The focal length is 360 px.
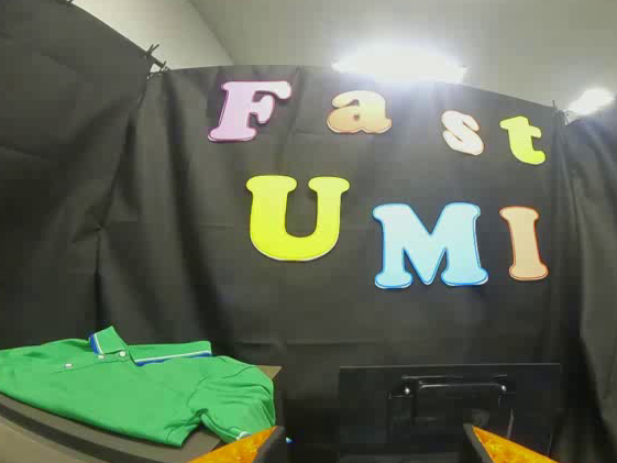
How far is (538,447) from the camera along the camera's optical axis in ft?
1.235

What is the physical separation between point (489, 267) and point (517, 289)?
0.128 m

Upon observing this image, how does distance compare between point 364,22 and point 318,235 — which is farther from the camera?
point 364,22

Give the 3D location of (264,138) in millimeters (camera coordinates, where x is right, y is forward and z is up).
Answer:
(-159, 1156, 362)

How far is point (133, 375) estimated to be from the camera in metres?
0.344

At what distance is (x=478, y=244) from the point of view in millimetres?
1033

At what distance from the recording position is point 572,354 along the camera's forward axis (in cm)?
84.9

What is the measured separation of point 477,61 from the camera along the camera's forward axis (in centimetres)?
188.5

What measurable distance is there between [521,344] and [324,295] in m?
0.660

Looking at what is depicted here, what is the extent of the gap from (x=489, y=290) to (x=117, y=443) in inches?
42.09

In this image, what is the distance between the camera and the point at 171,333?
0.960 meters

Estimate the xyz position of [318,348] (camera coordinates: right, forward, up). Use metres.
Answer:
(0.020, 0.976, -0.383)

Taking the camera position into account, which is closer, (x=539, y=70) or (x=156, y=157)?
(x=156, y=157)

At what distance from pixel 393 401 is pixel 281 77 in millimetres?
1246

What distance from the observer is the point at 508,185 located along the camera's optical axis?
3.592ft

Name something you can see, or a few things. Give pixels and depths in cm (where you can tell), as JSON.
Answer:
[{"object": "blue-and-white trimmed collar", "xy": [110, 342], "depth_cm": 43.2}, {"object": "dark counter", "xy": [45, 447]}]

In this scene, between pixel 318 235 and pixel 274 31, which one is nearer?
pixel 318 235

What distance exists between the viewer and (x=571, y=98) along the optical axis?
181.8cm
